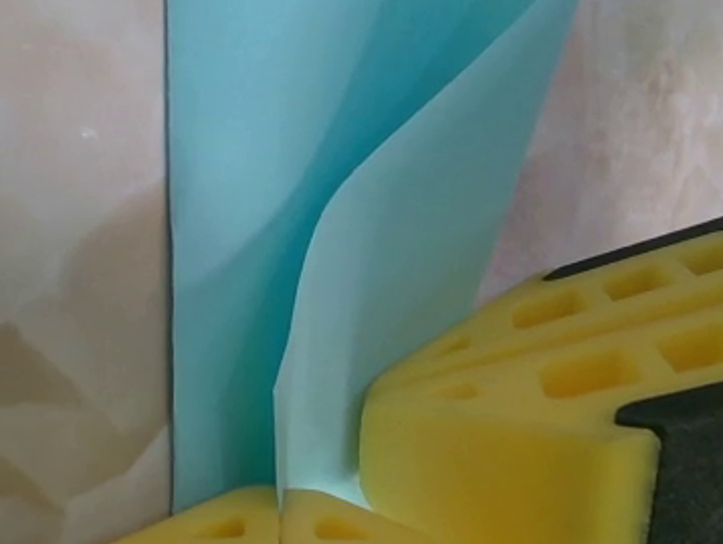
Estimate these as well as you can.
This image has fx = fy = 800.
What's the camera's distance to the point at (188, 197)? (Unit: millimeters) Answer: 87 mm, roughly.
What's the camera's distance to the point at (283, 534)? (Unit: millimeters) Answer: 78 mm, roughly.
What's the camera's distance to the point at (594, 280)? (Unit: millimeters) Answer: 117 mm, roughly.
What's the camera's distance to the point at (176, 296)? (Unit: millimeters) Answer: 86 mm, roughly.
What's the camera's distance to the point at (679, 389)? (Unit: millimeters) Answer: 83 mm, roughly.
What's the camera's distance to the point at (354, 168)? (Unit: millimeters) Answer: 108 mm, roughly.
